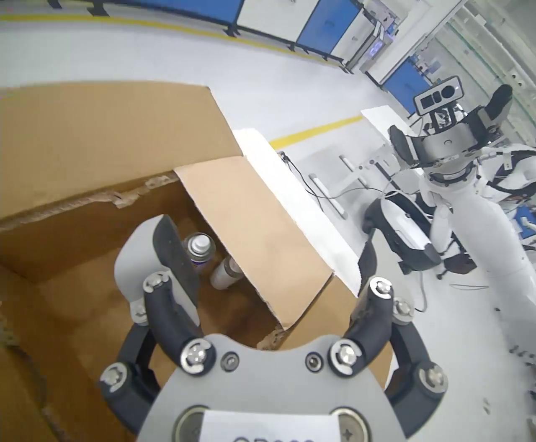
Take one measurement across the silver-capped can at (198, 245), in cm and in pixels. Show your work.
Real span ≈ 4.5 cm
Endpoints: (193, 233), (207, 262)
Apparent span = √((207 − 193)² + (262 − 233)²) = 32 px
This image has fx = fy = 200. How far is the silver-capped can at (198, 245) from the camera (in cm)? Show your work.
Depth = focal length × real span ÷ apparent span = 200 × 4.5 ÷ 32 = 28.1 cm
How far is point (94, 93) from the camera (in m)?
0.199
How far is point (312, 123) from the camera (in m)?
2.285
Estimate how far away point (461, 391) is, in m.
1.445
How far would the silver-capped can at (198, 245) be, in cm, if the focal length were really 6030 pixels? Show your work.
Depth = focal length × real span ÷ apparent span = 6030 × 4.5 ÷ 32 = 848.0 cm
